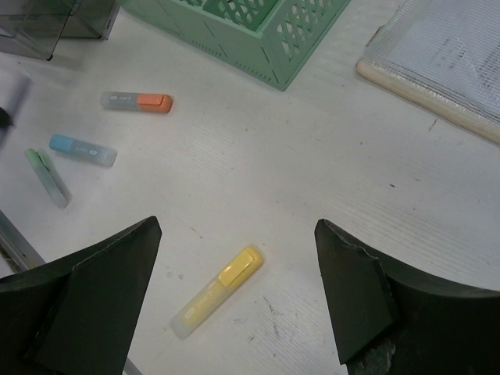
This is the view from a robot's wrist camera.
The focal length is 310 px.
Suppose I rotate this shot 90° clockwise to make it portrait. Will the yellow highlighter at pixel (245,263) sit higher or lower in the frame than the blue highlighter at pixel (96,154)?
=> lower
If the picture loses rows of pixels from its bottom, does the blue highlighter at pixel (96,154) outlast the yellow highlighter at pixel (245,263)?
=> yes
Which side of the blue highlighter at pixel (96,154), left or right from the camera's view, is nearer to the yellow highlighter at pixel (245,263) for a hand to reach in?
=> right
